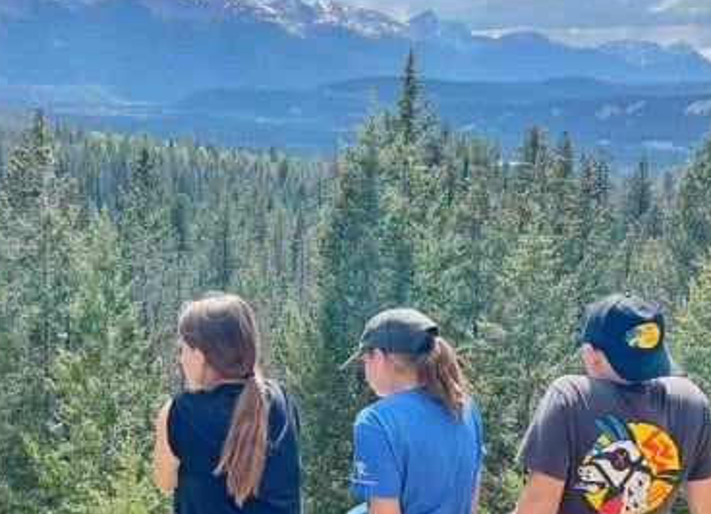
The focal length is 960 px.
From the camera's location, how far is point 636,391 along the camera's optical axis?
514 centimetres

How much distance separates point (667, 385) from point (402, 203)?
2345cm

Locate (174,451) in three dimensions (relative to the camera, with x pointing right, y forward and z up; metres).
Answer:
(-0.89, 4.57, -0.95)

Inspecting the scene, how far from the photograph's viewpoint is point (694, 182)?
47.6 m

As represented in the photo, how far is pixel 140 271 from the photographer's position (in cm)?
5583

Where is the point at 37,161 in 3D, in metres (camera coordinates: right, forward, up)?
(-10.93, 32.22, 3.27)

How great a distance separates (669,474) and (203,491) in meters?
2.47

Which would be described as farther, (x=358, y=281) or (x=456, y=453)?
(x=358, y=281)

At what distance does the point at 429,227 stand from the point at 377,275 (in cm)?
238

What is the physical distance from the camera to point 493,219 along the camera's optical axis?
39495 millimetres

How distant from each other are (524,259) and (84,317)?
13.5 meters

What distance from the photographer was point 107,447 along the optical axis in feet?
85.2

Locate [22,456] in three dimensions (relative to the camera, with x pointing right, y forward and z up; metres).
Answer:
(-10.11, 27.78, -6.06)

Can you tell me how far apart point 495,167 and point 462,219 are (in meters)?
23.2

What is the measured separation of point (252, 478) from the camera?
4.52 metres

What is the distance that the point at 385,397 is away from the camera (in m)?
5.32

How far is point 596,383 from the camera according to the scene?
510 cm

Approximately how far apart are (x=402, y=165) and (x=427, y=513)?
83.3ft

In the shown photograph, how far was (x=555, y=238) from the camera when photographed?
114 ft

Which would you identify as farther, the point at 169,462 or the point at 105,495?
the point at 105,495

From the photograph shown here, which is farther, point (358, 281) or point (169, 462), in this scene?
point (358, 281)

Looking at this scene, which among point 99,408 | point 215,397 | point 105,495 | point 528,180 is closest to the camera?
point 215,397

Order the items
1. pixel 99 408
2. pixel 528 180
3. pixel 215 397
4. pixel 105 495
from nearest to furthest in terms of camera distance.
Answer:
pixel 215 397 → pixel 105 495 → pixel 99 408 → pixel 528 180
